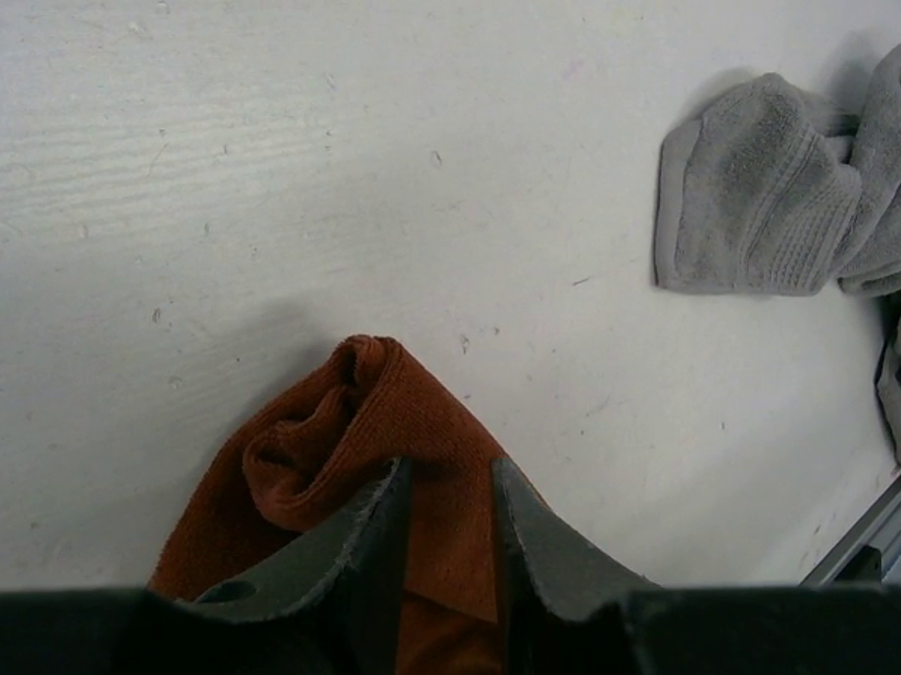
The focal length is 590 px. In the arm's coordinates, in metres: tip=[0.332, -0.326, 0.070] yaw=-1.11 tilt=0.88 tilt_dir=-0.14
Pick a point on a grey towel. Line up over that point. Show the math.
Grey towel: at (791, 195)
Going straight down, the gripper lands at: (452, 463)
Error right in the picture ≈ 0.212 m
Error up in the picture ≈ 0.086 m
Picture right, in the arm's axes = (cos(yaw), sin(yaw)) = (cos(-1.11), sin(-1.11)) = (0.445, -0.896)
Picture up, in the arm's axes = (-sin(yaw), cos(yaw)) = (0.896, 0.445)
Move = error right · picture right + error up · picture up = 0.212 · (0.445, -0.896) + 0.086 · (0.896, 0.445) = (0.171, -0.152) m
New position = tip + move = (0.332, -0.326) + (0.171, -0.152) = (0.503, -0.478) m
Distance to move = √(0.171² + (-0.152)²) = 0.229 m
Already lined up (within 0.02 m)? 0.229 ≥ 0.02, so no
